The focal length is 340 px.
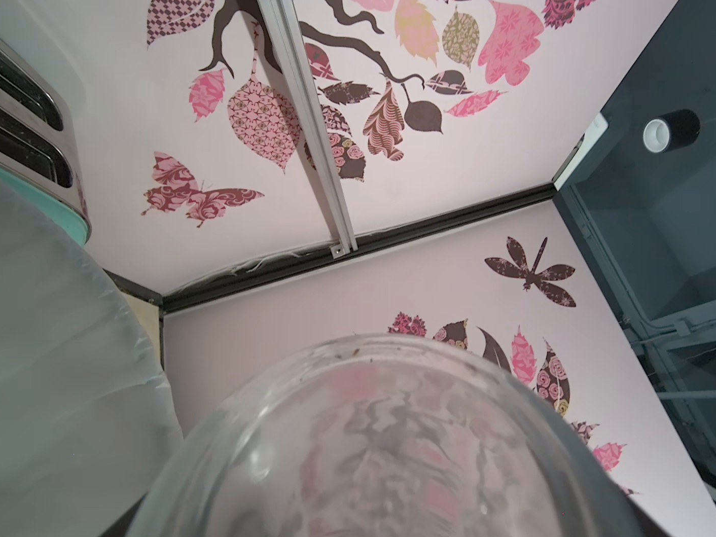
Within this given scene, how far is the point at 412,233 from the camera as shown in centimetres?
82.2

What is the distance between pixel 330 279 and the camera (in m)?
0.824

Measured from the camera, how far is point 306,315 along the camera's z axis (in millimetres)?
800

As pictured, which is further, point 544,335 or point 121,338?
point 544,335

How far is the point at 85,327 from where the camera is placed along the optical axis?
19.4 cm

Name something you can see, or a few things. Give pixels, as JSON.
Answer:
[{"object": "empty-looking clear glass jar", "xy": [389, 468]}]

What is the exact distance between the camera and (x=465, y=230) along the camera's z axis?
2.711ft

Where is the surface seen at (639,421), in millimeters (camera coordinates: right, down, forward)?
(557, 282, 640)

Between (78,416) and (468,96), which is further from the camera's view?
(468,96)

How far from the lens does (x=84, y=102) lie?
391 millimetres

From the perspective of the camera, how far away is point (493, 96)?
1.687ft

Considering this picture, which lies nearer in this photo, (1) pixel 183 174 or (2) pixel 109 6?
(2) pixel 109 6

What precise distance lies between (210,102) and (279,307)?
0.476m

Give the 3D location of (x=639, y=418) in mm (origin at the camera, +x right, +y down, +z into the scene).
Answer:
(558, 278, 642)

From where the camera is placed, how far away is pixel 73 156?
13.27 inches

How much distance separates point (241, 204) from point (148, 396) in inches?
17.95

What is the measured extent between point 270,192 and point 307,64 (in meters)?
0.289

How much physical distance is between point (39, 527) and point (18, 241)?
0.134 m
